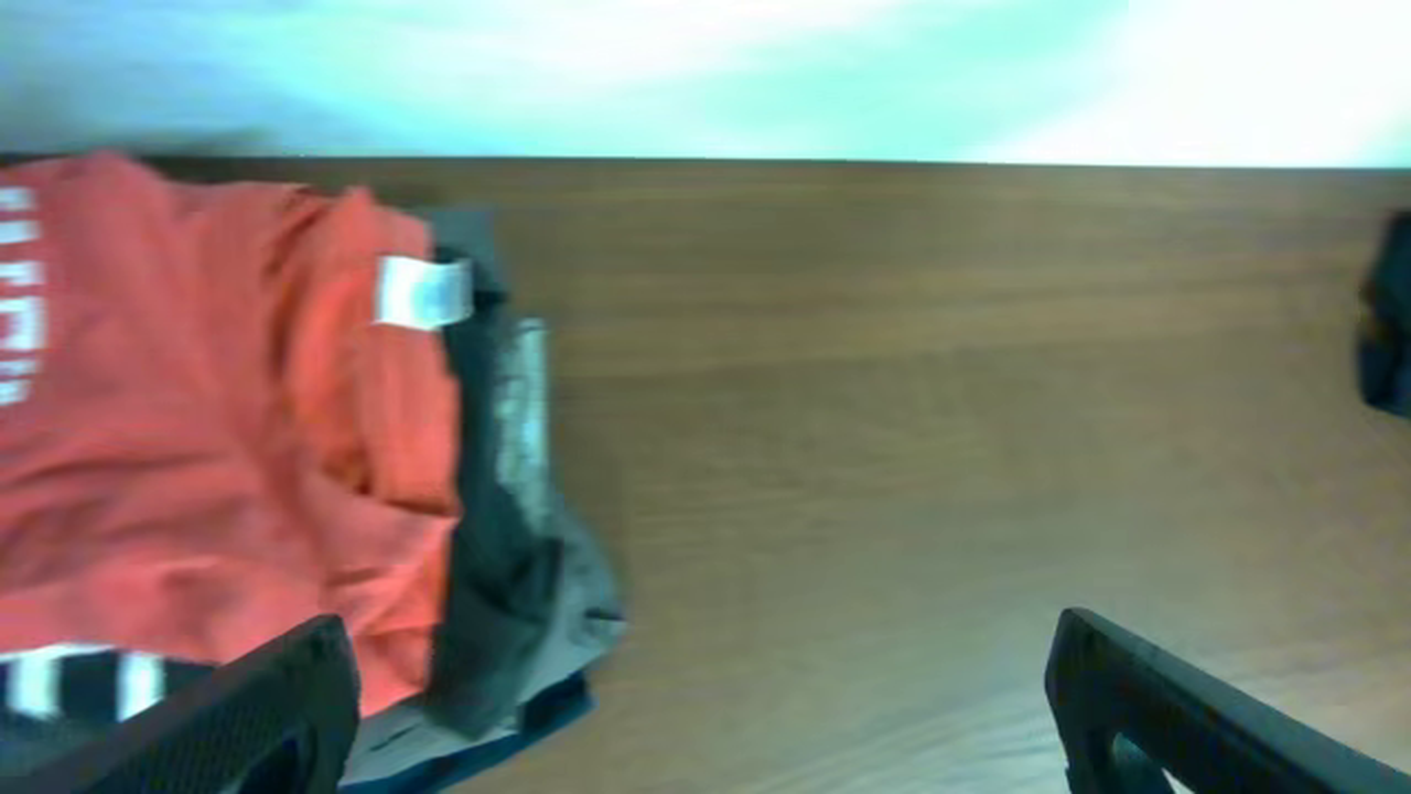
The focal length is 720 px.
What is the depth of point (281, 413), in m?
0.286
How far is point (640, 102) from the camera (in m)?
0.422
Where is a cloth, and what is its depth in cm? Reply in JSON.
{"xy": [228, 426], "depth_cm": 28.0}
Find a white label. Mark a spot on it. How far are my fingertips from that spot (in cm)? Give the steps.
Where the fingertips would meet: at (700, 651), depth ≈ 9.5 cm
White label: at (424, 287), depth ≈ 30.5 cm
Ahead = object depth - fingertip depth = 30.5 - 9.5 = 21.0 cm
Right of the fingertips ≈ -12.0 cm
Down from the fingertips ≈ -8.1 cm
Straight-line distance = sqrt(ahead^2 + right^2 + down^2) = sqrt(21.0^2 + (-12.0)^2 + (-8.1)^2) = 25.5 cm
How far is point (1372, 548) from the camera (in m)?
0.559
